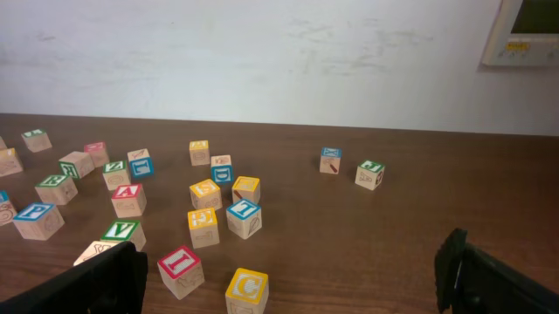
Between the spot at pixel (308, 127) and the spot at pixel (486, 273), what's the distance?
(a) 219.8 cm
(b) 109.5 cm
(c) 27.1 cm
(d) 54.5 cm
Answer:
d
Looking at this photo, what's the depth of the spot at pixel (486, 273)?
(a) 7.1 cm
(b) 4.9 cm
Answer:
a
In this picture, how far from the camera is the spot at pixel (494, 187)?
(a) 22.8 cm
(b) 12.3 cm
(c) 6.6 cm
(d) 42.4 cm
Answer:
d
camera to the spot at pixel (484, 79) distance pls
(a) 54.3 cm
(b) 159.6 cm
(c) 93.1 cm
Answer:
a
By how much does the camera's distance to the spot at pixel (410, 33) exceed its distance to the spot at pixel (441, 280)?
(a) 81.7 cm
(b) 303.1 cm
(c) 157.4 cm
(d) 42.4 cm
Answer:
d
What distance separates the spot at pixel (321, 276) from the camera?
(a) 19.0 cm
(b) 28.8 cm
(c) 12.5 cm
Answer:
b
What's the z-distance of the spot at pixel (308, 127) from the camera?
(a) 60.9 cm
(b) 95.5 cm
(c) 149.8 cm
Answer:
a
